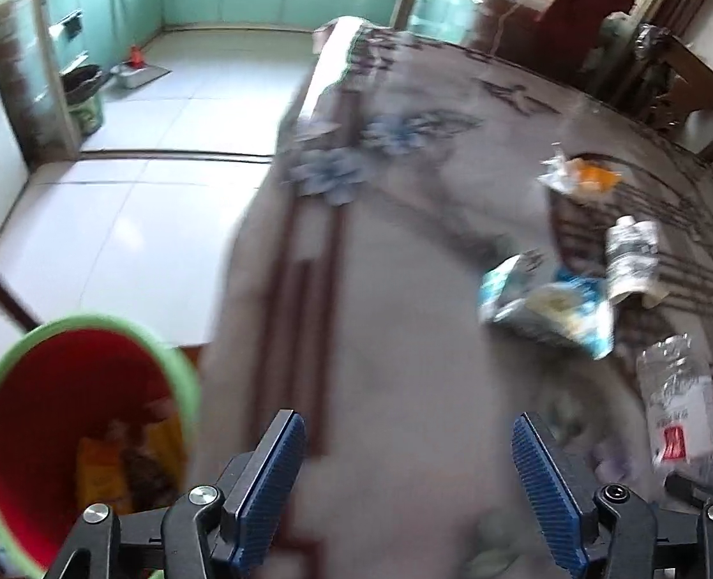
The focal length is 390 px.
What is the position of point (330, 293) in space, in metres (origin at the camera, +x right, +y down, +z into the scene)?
(-0.016, 0.003, 0.243)

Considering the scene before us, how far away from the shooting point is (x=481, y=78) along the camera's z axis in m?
0.467

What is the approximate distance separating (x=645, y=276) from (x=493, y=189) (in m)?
0.155

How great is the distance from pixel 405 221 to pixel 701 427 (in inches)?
10.24

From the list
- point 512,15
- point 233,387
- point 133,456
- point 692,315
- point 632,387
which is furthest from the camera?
point 512,15

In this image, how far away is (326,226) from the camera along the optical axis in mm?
271

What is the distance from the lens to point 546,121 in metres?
0.438

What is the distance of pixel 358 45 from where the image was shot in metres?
0.453

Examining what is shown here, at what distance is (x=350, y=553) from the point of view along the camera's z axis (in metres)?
0.162

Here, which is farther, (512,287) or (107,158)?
(107,158)

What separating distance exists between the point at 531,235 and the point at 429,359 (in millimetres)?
155

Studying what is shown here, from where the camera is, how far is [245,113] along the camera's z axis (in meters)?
1.522

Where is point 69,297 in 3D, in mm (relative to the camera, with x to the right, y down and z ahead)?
(-890, 11, 970)

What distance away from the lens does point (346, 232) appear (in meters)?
0.272

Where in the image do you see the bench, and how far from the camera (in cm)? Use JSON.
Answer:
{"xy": [413, 351], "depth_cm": 23.0}

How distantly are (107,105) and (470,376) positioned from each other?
6.742 feet

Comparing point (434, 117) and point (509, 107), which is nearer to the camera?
point (434, 117)

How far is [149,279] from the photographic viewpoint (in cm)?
104.6
